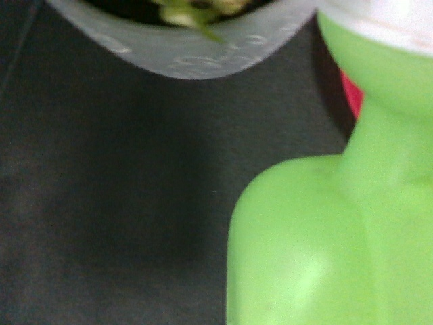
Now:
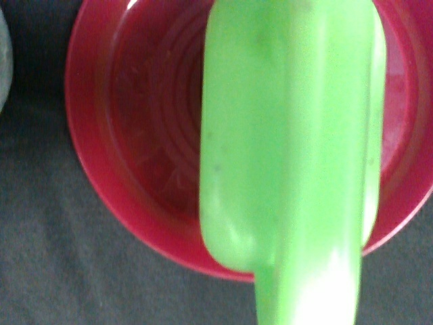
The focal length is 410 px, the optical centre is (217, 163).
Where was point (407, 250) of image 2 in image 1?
out of view
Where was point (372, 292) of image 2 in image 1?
out of view
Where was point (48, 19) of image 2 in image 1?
out of view
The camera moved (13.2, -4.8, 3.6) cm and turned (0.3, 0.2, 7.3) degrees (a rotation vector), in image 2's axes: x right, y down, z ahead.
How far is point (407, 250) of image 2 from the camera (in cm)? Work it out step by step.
Match in image 1: out of view, so can't triangulate
Depth by eye ≈ 21.5 cm
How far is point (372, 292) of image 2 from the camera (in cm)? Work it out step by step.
Match in image 1: out of view, so can't triangulate
Depth by eye ≈ 21.6 cm
